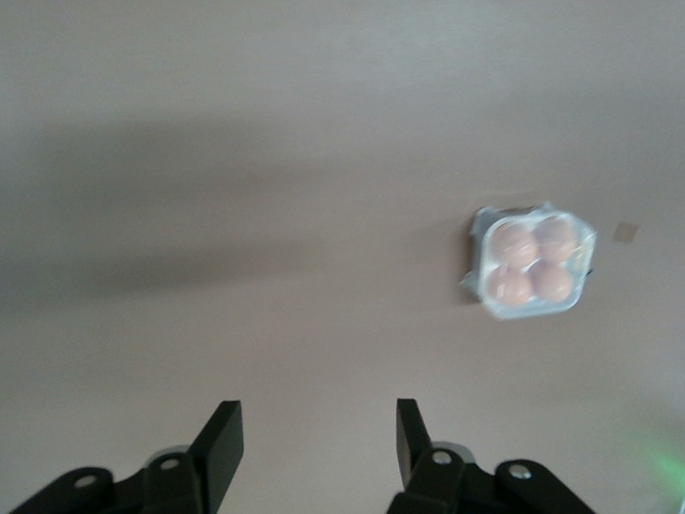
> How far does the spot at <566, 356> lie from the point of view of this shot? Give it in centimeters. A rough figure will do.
53 centimeters
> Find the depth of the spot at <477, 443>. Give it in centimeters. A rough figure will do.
56 centimeters
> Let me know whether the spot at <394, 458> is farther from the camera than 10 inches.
yes
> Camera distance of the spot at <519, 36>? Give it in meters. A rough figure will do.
0.37 meters
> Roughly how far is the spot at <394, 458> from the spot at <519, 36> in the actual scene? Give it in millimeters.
500 millimeters
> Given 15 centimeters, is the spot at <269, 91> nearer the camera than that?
no
